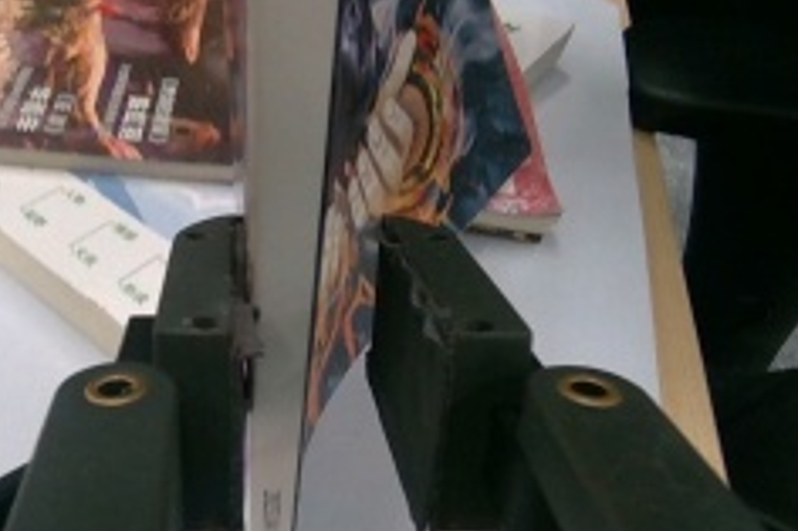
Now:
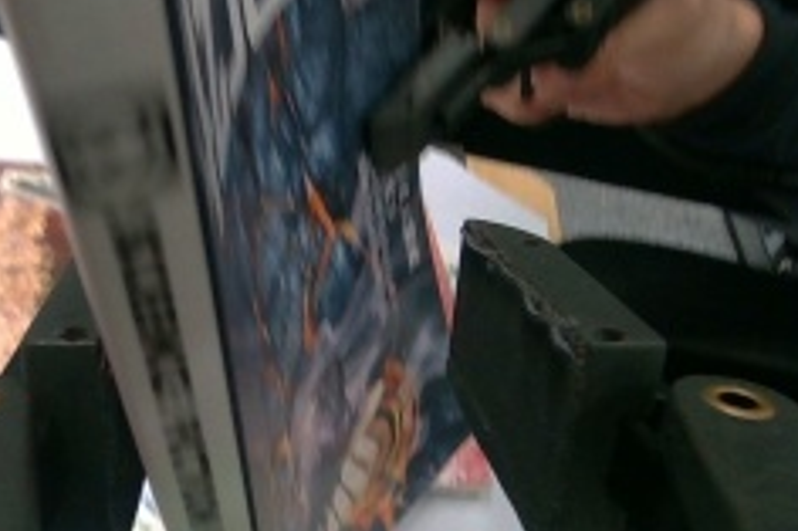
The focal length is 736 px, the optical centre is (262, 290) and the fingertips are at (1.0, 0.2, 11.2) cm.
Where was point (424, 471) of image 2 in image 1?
[473, 190]
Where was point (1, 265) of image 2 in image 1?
out of view
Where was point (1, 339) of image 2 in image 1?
out of view
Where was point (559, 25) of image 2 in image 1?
out of view
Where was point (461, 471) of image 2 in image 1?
[521, 199]
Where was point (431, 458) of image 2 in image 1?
[480, 174]
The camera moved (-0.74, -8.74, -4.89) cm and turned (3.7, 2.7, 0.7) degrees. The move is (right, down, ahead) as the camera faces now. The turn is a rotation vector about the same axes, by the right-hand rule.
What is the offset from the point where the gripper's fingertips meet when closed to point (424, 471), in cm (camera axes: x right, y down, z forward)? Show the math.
In image 1: (473, 190)
Lens distortion: small
Corrected for the turn = (473, 190) rotated by (-3.7, -2.7, -0.7) degrees = (434, 237)
Disparity in y = 237 - 471 = -234 px
Pixels from centre = 237 - 290 = -53 px
Depth = (focal length × move down - pixels from centre × move ahead) / disparity = (736 × (-8.74) - (-53) × (-4.89)) / (-234) = (-6432.64 - 259.17) / (-234) = -6691.81 / (-234) = 28.6 cm
Right of the camera = (x - centre x) × depth / focal length = (424 - 262) × 28.6 / 736 = 6.3 cm
Down from the camera = (y - centre y) × depth / focal length = (471 - 290) × 28.6 / 736 = 7.0 cm
Offset = (right, down, depth) - fingertips = (6.3, 7.0, 28.6) - (1.0, 0.2, 11.2) = (5.3, 6.8, 17.4) cm
Between the fingers? no
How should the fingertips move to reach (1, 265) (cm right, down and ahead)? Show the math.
In image 1: out of view, so can't triangulate
Depth by eye ≈ 34.4 cm
Right of the camera = (x - centre x) × depth / focal length = (1 - 262) × 34.4 / 736 = -12.2 cm
Down from the camera = (y - centre y) × depth / focal length = (265 - 290) × 34.4 / 736 = -1.2 cm
Offset = (right, down, depth) - fingertips = (-12.2, -1.2, 34.4) - (1.0, 0.2, 11.2) = (-13.2, -1.4, 23.2) cm
Between the fingers? no
